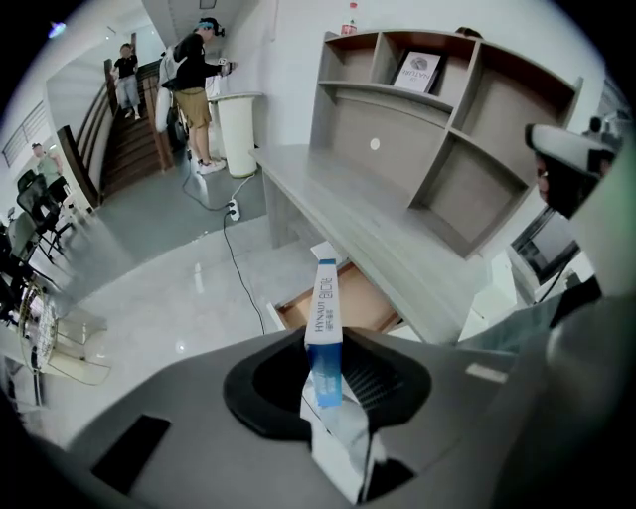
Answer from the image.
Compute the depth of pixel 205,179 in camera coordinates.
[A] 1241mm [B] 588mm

[A]

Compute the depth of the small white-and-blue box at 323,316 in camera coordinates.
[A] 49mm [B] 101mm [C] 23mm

[B]

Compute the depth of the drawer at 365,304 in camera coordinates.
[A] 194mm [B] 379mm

[B]

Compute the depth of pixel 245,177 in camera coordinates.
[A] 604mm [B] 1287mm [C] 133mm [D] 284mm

[B]

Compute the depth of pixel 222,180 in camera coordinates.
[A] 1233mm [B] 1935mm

[A]

